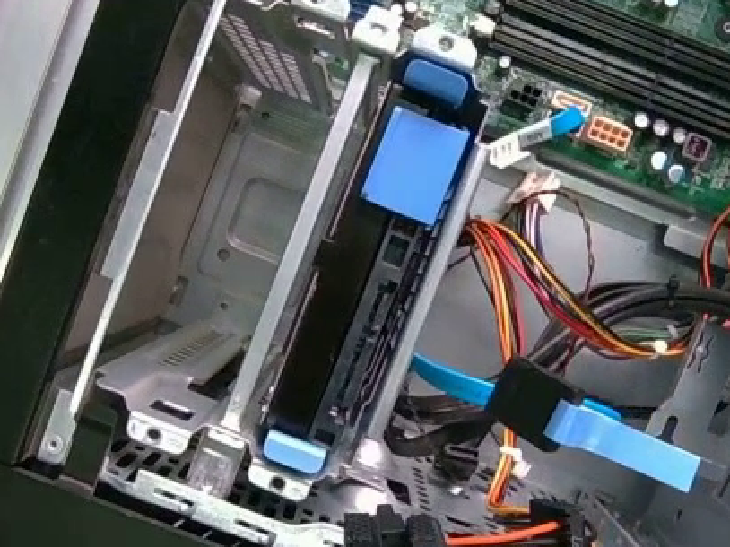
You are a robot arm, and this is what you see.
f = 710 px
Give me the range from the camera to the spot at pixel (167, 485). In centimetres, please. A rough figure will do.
18 cm
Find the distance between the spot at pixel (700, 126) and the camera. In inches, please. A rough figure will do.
13 in
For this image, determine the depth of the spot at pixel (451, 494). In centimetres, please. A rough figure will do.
27 cm
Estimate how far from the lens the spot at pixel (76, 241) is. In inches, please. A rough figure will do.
7 in
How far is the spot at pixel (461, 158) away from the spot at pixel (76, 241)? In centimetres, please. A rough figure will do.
10 cm
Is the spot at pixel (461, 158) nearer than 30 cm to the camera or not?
yes
